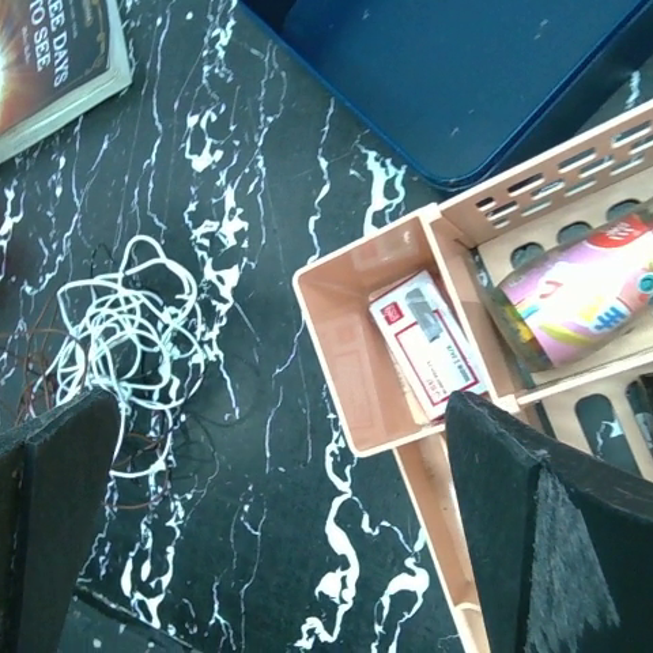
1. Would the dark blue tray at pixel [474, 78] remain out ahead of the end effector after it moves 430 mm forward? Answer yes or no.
No.
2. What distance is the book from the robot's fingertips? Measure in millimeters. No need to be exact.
Distance is 438 mm.
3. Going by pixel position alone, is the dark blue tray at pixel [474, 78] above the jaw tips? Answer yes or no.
Yes.
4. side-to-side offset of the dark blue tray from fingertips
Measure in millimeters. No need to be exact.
Something like 98 mm right.
